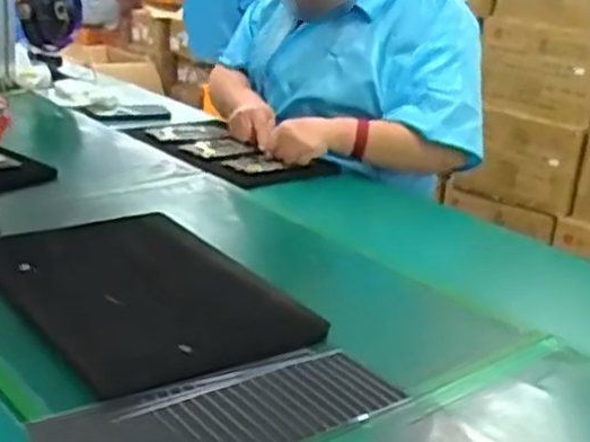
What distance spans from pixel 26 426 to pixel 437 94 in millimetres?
890

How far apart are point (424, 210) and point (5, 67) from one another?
0.809m

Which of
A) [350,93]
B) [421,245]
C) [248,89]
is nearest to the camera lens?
[421,245]

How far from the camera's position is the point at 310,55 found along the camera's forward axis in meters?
1.341

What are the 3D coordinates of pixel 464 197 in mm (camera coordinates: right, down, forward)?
(360, -49, 1734)

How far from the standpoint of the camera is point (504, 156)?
1.659 metres

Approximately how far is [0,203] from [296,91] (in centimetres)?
55.4

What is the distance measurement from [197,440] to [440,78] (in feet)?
2.680

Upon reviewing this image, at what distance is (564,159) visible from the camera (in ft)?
5.114

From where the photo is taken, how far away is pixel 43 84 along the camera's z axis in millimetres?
1509

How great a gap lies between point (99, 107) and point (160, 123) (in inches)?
4.80

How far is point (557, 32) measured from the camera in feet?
5.149

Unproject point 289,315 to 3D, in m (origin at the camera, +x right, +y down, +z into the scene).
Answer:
(-0.006, 0.094, 0.803)

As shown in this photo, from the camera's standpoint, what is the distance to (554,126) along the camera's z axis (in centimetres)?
158.8

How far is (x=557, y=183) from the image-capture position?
5.220ft

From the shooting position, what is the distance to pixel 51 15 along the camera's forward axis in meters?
1.583

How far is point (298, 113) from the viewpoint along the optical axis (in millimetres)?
1377

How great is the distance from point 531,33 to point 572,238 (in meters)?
0.416

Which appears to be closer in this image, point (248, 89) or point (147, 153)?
point (147, 153)

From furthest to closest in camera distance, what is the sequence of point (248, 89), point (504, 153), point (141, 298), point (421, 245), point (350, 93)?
1. point (504, 153)
2. point (248, 89)
3. point (350, 93)
4. point (421, 245)
5. point (141, 298)

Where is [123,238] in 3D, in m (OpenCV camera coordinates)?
(-0.196, 0.020, 0.912)

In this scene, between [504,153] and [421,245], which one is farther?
[504,153]
